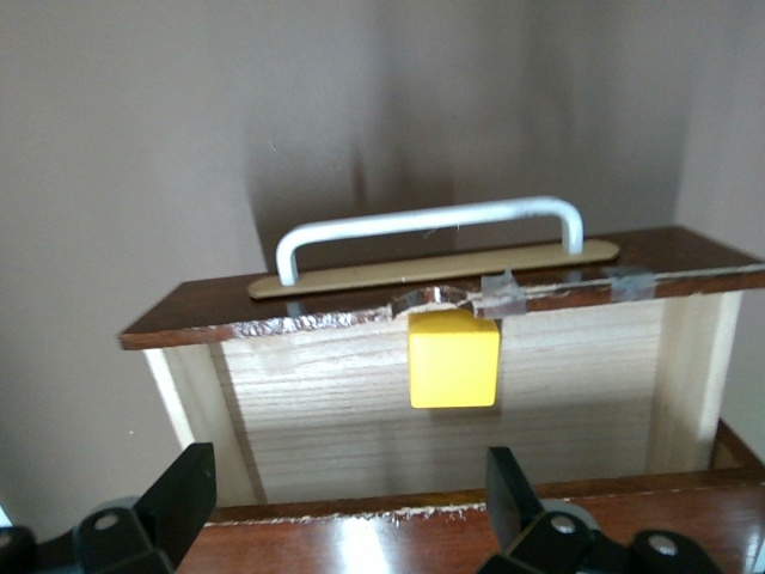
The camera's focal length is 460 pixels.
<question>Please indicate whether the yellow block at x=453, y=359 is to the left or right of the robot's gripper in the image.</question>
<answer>right</answer>
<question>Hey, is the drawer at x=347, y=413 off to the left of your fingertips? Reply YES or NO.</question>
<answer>YES</answer>
